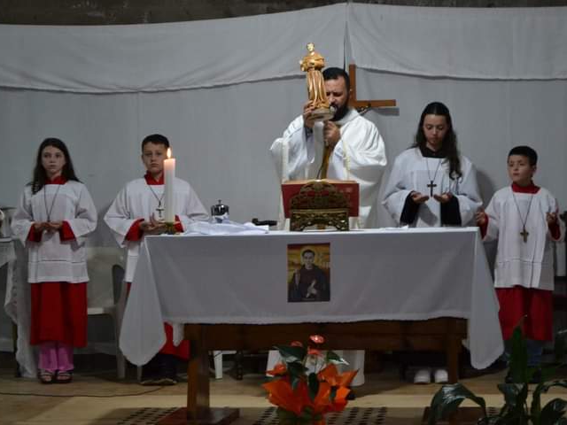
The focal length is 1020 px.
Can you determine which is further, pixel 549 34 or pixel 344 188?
pixel 549 34

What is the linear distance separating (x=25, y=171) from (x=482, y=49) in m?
4.12

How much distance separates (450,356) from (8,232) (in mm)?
4590

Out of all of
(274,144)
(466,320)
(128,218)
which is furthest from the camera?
(128,218)

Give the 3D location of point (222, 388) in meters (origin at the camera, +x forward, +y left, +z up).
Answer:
(7.47, 0.44, -1.29)

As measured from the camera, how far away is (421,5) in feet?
29.2

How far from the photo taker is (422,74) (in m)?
8.43

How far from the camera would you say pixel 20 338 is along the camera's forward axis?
830cm

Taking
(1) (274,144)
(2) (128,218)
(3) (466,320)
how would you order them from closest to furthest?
(3) (466,320), (1) (274,144), (2) (128,218)

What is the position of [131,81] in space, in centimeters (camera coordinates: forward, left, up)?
(894, 133, 115)

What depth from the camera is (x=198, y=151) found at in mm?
8898

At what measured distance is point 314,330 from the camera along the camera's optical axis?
549 centimetres

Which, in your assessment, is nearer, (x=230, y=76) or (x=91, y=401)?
(x=91, y=401)

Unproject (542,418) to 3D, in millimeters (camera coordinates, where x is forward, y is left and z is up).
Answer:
(3914, -998, -793)

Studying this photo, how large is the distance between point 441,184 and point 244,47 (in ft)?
7.17

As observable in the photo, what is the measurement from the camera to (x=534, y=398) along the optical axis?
3.98 m

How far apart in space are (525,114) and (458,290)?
3535mm

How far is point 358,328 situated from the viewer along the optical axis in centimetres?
552

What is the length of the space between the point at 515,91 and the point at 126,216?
11.0 ft

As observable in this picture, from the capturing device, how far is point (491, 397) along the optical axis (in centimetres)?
681

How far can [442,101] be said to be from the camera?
8480 mm

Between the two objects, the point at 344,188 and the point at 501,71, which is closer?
the point at 344,188

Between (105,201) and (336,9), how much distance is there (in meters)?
2.63
